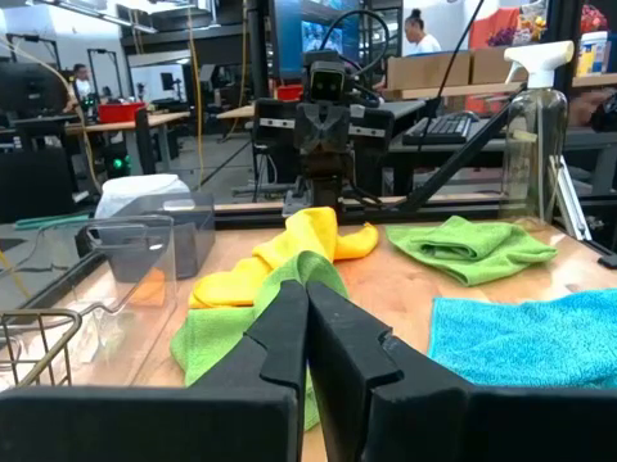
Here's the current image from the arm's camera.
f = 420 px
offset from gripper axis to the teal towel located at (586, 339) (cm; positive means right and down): (27.1, 15.4)
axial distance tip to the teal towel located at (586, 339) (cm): 21.3
